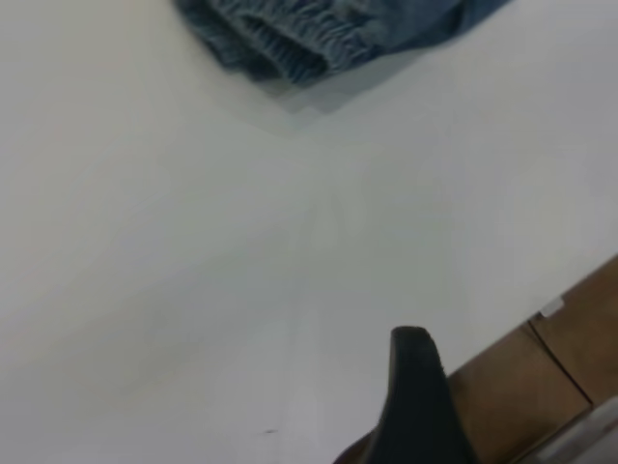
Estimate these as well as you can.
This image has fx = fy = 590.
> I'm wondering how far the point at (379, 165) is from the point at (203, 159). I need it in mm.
139 millimeters or so.
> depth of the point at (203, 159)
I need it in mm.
About 464 millimeters.
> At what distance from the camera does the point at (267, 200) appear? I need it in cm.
Looks like 45.4 centimeters.
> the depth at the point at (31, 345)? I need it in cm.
40.4 centimeters, roughly.
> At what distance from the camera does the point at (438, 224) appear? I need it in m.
I'd say 0.459 meters.
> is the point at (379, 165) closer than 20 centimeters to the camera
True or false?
false
